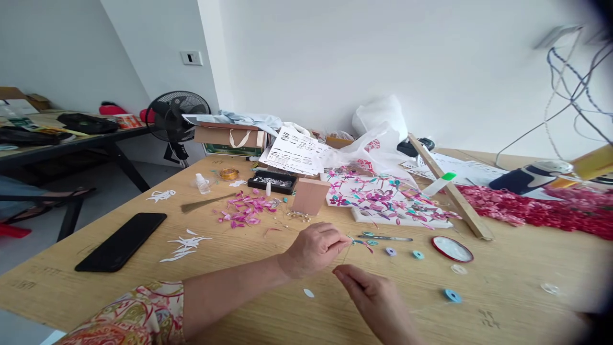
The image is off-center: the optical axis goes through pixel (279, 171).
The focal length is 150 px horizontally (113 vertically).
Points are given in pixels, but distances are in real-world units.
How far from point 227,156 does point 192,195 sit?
343 mm

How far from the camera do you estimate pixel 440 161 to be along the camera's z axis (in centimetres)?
83.1

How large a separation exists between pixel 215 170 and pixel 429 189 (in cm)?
80.4

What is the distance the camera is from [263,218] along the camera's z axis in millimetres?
412

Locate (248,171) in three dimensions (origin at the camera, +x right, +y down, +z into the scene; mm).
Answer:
(-132, 1, 638)

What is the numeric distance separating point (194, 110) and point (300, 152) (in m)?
0.77

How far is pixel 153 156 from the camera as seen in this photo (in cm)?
140.3

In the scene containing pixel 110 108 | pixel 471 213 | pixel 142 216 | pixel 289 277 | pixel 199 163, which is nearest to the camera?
pixel 289 277

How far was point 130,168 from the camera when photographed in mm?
1097

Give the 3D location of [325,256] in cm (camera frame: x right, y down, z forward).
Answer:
(6.5, 15.9, 21.2)

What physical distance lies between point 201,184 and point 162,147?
121.3 cm

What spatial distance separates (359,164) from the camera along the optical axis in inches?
26.81

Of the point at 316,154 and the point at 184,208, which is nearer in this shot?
the point at 184,208

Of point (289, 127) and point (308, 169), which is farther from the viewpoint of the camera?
point (289, 127)

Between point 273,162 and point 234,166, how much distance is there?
0.661ft

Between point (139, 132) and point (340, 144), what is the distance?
1.21 metres

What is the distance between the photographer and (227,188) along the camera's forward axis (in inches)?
20.57

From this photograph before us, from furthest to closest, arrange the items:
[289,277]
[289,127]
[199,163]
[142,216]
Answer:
1. [289,127]
2. [199,163]
3. [142,216]
4. [289,277]

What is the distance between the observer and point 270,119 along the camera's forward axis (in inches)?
25.65

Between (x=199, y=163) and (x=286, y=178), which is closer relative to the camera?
(x=286, y=178)

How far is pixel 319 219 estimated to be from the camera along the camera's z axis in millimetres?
423

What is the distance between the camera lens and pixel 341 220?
428mm

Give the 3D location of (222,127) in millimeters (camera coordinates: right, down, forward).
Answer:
(-231, -238, 603)
